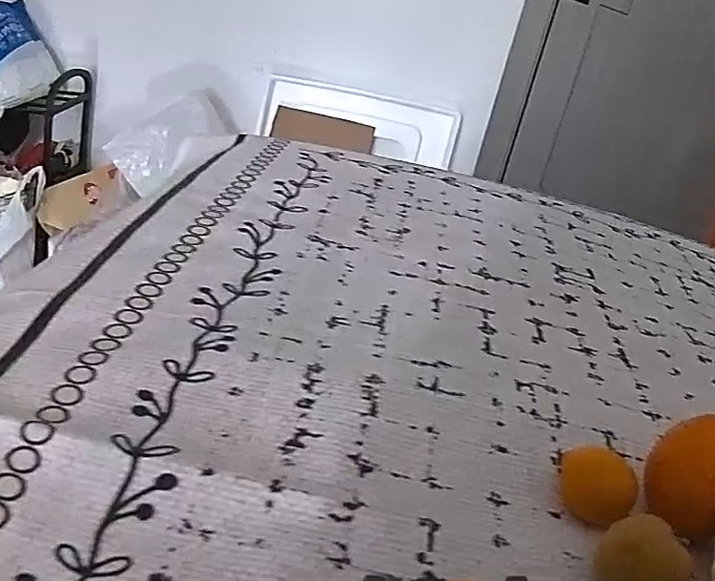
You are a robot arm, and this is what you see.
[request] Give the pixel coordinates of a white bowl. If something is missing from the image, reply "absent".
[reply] absent
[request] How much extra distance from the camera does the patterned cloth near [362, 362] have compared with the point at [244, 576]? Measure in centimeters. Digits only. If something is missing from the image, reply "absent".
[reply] 9.4
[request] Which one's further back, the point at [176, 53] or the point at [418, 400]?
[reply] point at [176, 53]
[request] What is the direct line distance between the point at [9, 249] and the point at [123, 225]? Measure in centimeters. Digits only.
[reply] 128.6
